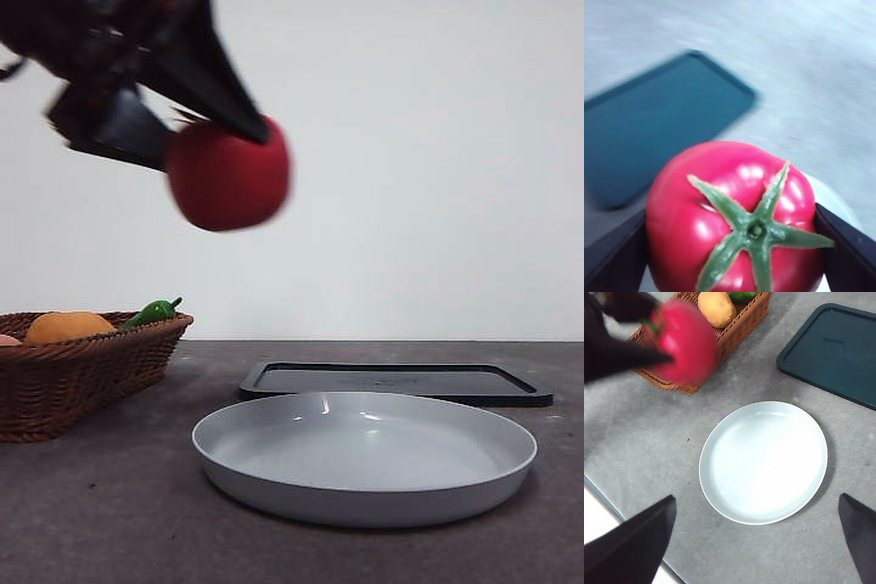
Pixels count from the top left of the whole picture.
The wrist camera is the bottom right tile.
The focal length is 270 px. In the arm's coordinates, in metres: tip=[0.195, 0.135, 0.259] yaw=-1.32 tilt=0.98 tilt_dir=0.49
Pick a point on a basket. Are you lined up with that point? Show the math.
Basket: pixel (735, 322)
Spot straight below the gripper: (822, 571)
Gap right in the picture: about -0.092 m
Gap up in the picture: about 0.373 m
Picture right, in the arm's axes = (cos(yaw), sin(yaw)) = (cos(-1.32), sin(-1.32)) = (0.248, -0.969)
Picture up, in the arm's axes = (-sin(yaw), cos(yaw)) = (0.969, 0.248)
Move = gap right * picture right + gap up * picture up = -0.092 * (0.248, -0.969) + 0.373 * (0.969, 0.248) = (0.339, 0.182) m
Target = tip + move = (0.195, 0.135) + (0.339, 0.182) = (0.534, 0.317) m
Distance to move = sqrt(0.339^2 + 0.182^2) = 0.385 m
Lined up (within 0.02 m)? 0.385 >= 0.02, so no
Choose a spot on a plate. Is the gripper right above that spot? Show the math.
Plate: pixel (763, 462)
Spot straight below the gripper: (822, 571)
Gap right in the picture: about -0.065 m
Gap up in the picture: about 0.140 m
Picture right, in the arm's axes = (cos(yaw), sin(yaw)) = (cos(-1.32), sin(-1.32)) = (0.248, -0.969)
Picture up, in the arm's axes = (-sin(yaw), cos(yaw)) = (0.969, 0.248)
Move = gap right * picture right + gap up * picture up = -0.065 * (0.248, -0.969) + 0.140 * (0.969, 0.248) = (0.120, 0.098) m
Target = tip + move = (0.195, 0.135) + (0.120, 0.098) = (0.315, 0.233) m
Distance to move = sqrt(0.120^2 + 0.098^2) = 0.155 m
Lined up (within 0.02 m)? 0.155 >= 0.02, so no
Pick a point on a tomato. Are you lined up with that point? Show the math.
Tomato: pixel (683, 341)
Spot straight below the gripper: (822, 571)
Gap right in the picture: about -0.082 m
Gap up in the picture: about 0.168 m
Picture right, in the arm's axes = (cos(yaw), sin(yaw)) = (cos(-1.32), sin(-1.32)) = (0.248, -0.969)
Picture up, in the arm's axes = (-sin(yaw), cos(yaw)) = (0.969, 0.248)
Move = gap right * picture right + gap up * picture up = -0.082 * (0.248, -0.969) + 0.168 * (0.969, 0.248) = (0.142, 0.121) m
Target = tip + move = (0.195, 0.135) + (0.142, 0.121) = (0.337, 0.256) m
Distance to move = sqrt(0.142^2 + 0.121^2) = 0.187 m
Lined up (within 0.02 m)? 0.187 >= 0.02, so no
